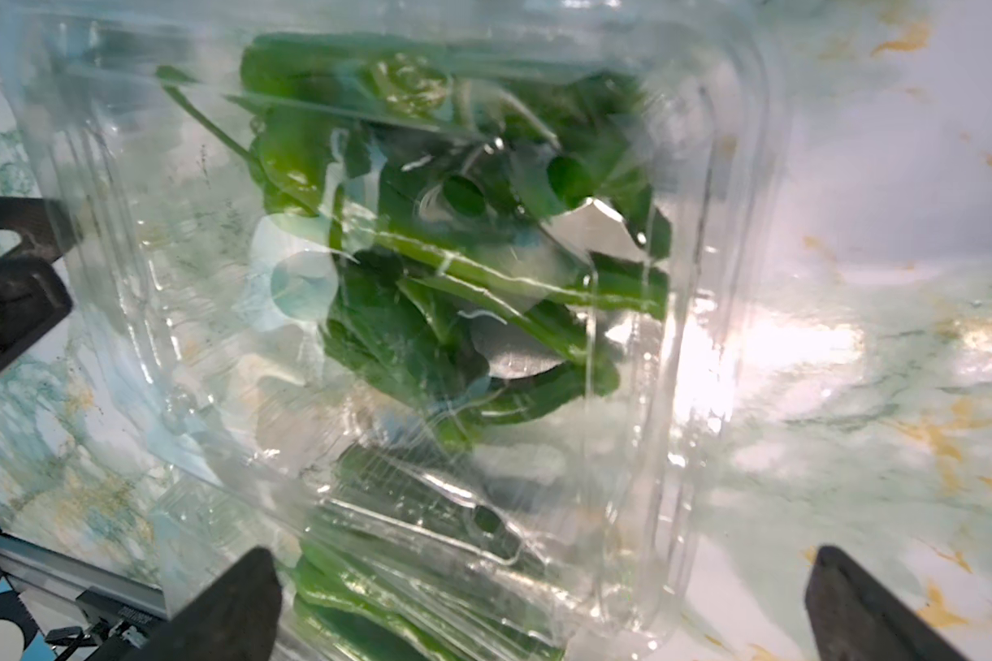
Operator: Work out how far the container located at (393, 298) is from the camera's viewpoint.
Robot: Roughly 6.6 inches.
Operator: Work out how far the peppers located at (435, 231) is from the camera's viewpoint.
Robot: Roughly 5.9 inches.
Operator: Can you confirm the jaws are lined up with the container located at (393, 298) to within 0.71 inches? Answer yes or no.
Robot: No.
